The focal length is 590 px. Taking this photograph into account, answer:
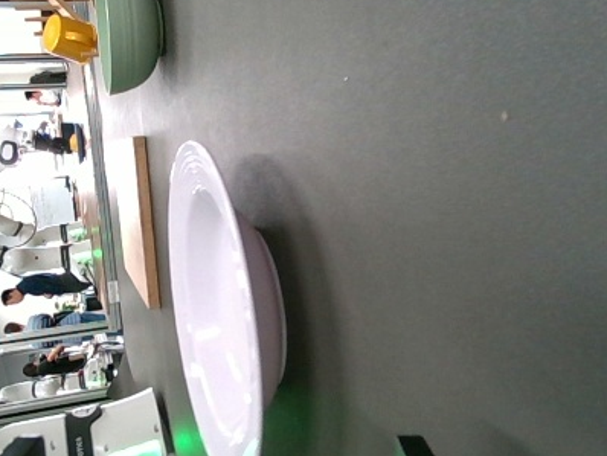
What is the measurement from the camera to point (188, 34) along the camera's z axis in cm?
47.8

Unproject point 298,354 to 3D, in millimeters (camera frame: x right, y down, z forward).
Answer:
(-3, 67, 312)

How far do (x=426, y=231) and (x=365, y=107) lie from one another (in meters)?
0.057

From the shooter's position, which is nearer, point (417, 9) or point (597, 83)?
point (597, 83)

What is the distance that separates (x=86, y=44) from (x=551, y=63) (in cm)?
99.6

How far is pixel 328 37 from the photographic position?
0.805 feet

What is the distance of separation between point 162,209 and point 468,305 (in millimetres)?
548

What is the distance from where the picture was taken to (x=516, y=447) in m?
0.164

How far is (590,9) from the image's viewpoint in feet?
0.431

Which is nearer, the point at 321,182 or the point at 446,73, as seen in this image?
the point at 446,73

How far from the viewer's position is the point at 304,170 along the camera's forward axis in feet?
0.925

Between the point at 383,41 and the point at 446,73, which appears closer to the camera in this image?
the point at 446,73

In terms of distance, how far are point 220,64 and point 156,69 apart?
0.869ft

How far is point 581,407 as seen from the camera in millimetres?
143

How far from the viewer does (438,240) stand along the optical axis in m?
0.189

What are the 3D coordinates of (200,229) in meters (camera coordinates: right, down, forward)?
(-0.072, 0.001, 0.409)

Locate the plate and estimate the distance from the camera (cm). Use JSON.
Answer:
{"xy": [220, 322], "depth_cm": 41.7}

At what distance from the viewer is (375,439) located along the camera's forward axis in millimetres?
239
